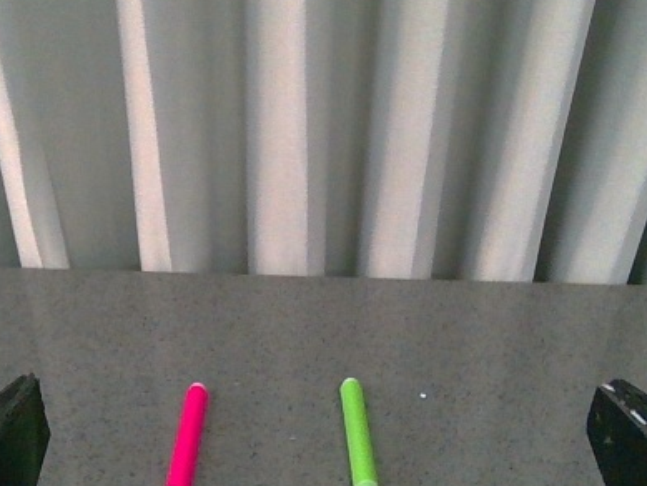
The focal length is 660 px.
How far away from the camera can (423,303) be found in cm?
62.5

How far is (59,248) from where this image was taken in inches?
25.57

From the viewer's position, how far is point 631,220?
63.7 centimetres

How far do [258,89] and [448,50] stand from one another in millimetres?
159

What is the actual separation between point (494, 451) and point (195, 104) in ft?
1.234

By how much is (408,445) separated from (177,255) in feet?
1.009

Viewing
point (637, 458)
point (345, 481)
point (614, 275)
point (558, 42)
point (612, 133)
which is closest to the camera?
point (637, 458)

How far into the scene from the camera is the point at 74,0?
21.69 inches

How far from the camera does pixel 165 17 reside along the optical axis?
20.93 inches

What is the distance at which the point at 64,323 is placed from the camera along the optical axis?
565 mm

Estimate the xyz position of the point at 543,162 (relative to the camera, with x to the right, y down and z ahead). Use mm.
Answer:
(188, -70, 595)

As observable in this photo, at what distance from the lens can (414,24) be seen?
53.8 centimetres

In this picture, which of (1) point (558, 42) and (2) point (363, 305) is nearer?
(1) point (558, 42)

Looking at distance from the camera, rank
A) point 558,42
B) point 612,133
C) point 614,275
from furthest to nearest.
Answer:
1. point 614,275
2. point 612,133
3. point 558,42

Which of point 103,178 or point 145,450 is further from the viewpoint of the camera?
point 103,178

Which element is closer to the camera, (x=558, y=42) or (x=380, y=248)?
(x=558, y=42)

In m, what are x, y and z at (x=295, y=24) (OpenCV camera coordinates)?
(-0.023, -0.174, 0.529)

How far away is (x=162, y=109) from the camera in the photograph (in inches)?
22.30

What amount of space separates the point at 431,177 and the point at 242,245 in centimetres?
20.5

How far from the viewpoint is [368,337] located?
573mm

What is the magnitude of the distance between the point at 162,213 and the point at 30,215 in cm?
12.8

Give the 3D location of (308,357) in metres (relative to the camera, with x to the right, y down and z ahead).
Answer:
(-0.013, 0.093, 0.544)

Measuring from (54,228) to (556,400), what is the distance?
1.564 ft
